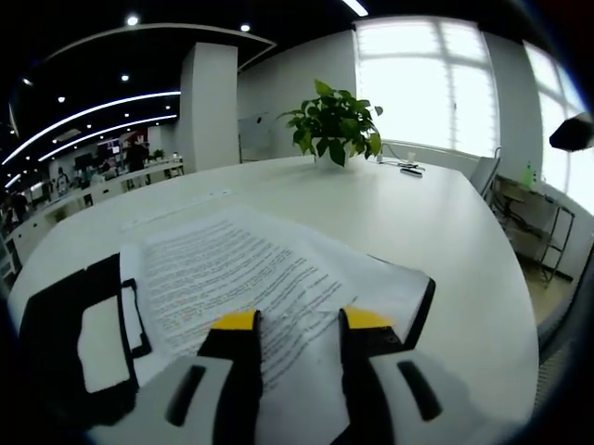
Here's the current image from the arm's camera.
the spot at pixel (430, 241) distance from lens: 22 cm
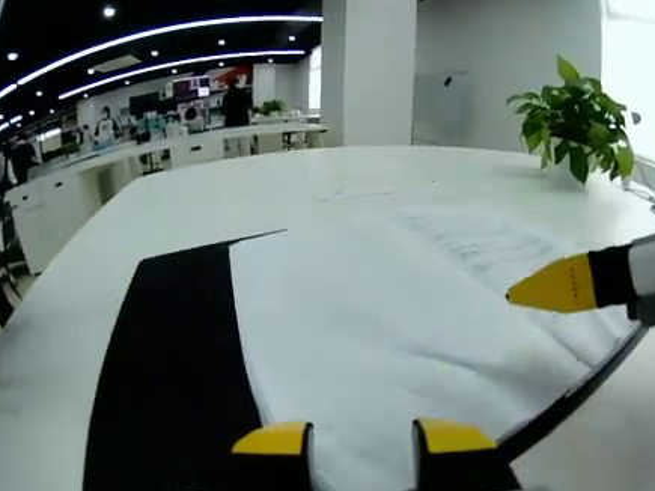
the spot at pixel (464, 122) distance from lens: 297 cm
